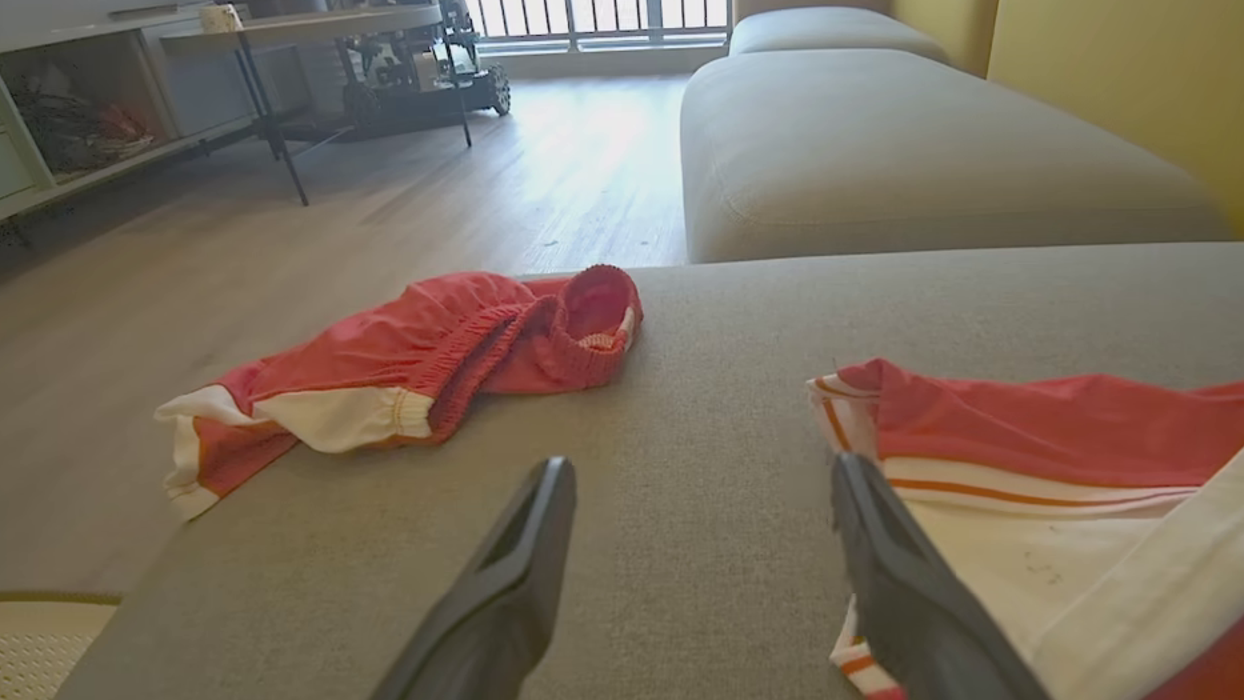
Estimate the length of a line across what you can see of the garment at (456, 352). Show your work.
Physical size ≈ 24.9 cm
Edge pixels: (175, 455), (633, 288)
Size in the image = √((633 - 175)² + (455 - 288)²) = 487 px
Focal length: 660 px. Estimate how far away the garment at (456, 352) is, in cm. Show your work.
Depth = focal length × physical size / size in the image = 660 × 24.9 / 487 = 33.7 cm
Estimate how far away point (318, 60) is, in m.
2.784
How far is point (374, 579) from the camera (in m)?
0.252
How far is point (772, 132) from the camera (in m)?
0.885
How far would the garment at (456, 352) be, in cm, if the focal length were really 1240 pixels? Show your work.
Depth = focal length × physical size / size in the image = 1240 × 24.9 / 487 = 63.4 cm
